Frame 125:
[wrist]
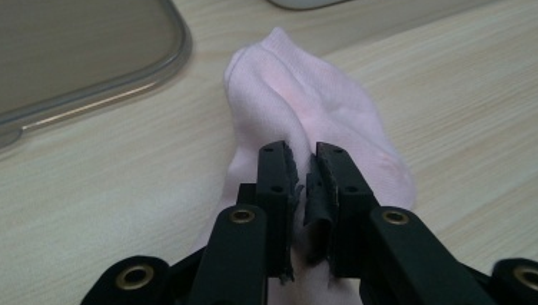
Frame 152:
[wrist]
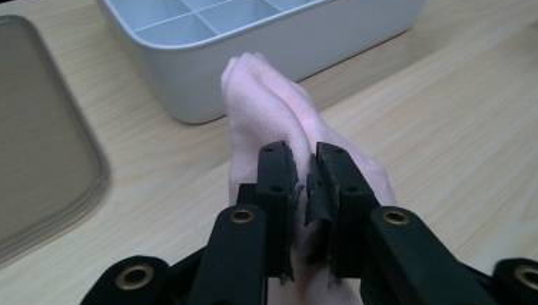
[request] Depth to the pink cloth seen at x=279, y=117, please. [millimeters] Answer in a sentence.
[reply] In camera coordinates, the pink cloth seen at x=279, y=117 has a depth of 112 millimetres.
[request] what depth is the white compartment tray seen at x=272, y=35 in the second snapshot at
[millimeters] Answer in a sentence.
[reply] The white compartment tray seen at x=272, y=35 in the second snapshot lies at roughly 225 millimetres from the camera.
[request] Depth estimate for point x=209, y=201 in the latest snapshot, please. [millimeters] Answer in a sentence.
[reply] The camera depth at point x=209, y=201 in the latest snapshot is 216 millimetres.
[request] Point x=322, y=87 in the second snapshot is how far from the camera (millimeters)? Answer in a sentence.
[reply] The camera is separated from point x=322, y=87 in the second snapshot by 288 millimetres.
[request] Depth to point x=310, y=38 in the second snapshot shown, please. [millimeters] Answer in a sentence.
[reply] The distance from the camera to point x=310, y=38 in the second snapshot shown comes out to 253 millimetres.
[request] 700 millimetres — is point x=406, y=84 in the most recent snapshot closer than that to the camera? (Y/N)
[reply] Y
